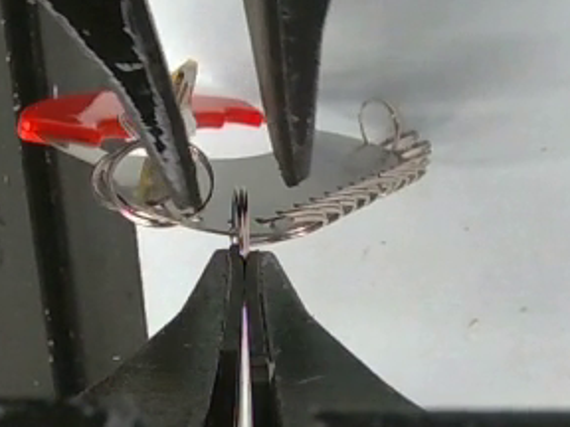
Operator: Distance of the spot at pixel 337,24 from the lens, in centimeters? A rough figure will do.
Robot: 29 centimeters from the camera.
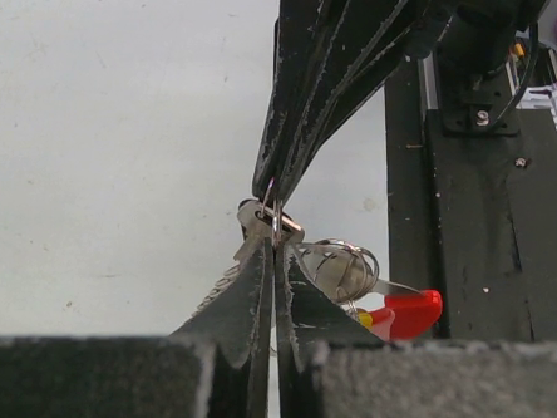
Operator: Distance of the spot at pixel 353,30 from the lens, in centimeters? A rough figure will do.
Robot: 13 centimeters from the camera.
